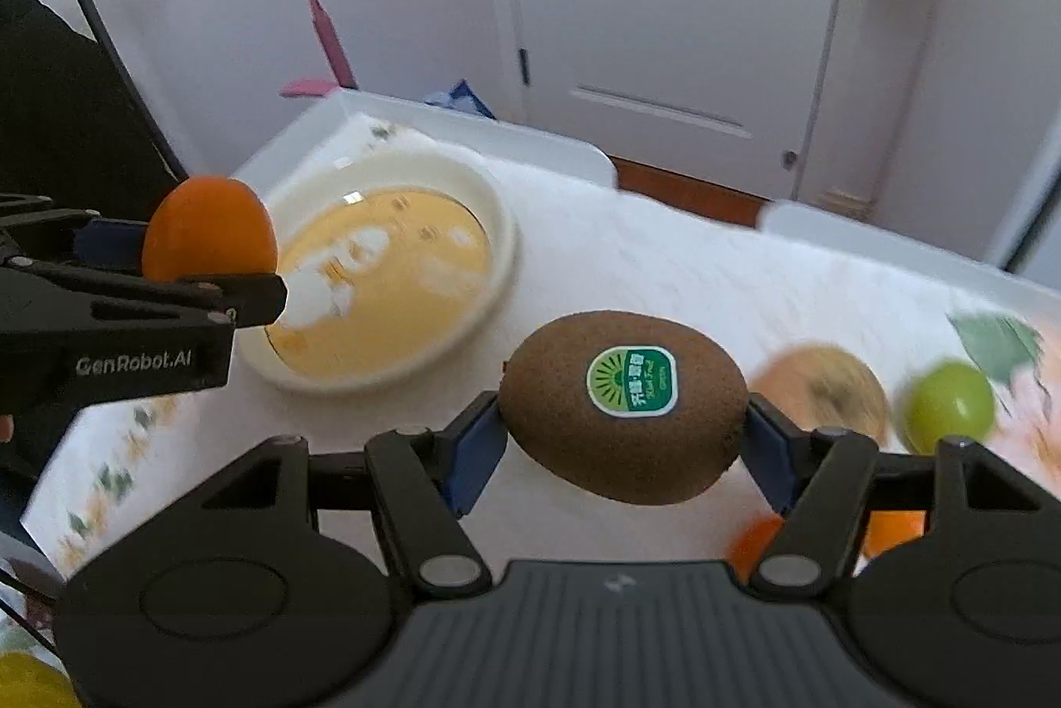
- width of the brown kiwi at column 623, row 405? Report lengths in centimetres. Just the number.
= 6
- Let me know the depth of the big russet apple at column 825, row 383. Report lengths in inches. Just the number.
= 9
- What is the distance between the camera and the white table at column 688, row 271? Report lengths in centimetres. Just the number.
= 36
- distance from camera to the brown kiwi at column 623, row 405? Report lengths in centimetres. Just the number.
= 12
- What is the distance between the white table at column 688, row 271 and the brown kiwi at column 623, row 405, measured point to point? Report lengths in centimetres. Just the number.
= 24
